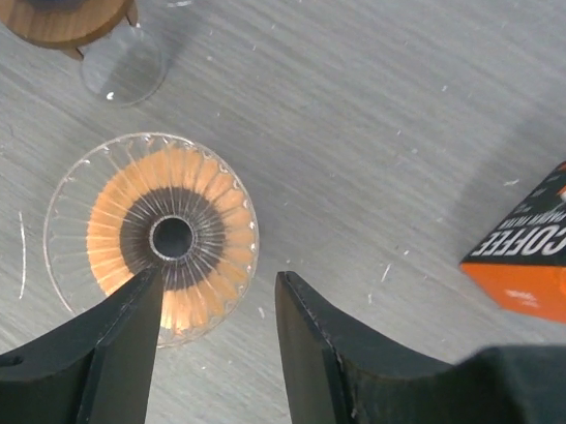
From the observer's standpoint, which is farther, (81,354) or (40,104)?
(40,104)

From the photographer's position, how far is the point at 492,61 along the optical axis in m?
0.434

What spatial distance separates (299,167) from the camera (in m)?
0.411

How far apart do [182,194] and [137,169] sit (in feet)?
0.102

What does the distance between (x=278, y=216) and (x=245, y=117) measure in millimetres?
96

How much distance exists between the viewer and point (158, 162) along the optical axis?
10.11 inches

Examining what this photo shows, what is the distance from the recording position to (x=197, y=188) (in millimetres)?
258

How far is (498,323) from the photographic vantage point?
0.409m

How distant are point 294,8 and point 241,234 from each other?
0.874 ft

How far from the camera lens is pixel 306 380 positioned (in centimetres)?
9.3

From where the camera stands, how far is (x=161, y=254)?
0.828 feet

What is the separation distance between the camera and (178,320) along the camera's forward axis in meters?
0.248

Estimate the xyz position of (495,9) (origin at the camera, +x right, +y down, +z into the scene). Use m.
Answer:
(0.191, -0.185, 0.440)

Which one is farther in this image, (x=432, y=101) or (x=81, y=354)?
(x=432, y=101)

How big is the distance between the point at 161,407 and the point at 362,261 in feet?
0.721

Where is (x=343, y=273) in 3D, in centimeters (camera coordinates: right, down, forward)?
(5.1, 5.5, 40.4)

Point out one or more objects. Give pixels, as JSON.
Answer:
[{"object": "small clear glass", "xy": [121, 65]}]

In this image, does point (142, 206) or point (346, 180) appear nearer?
point (142, 206)
